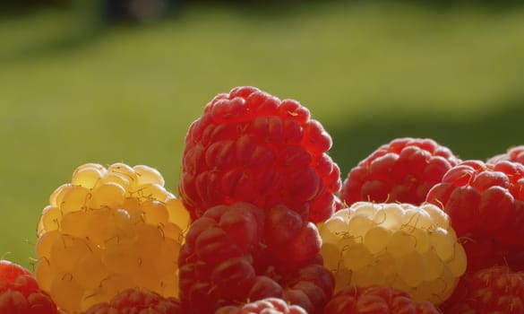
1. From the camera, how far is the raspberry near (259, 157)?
~19.3 cm
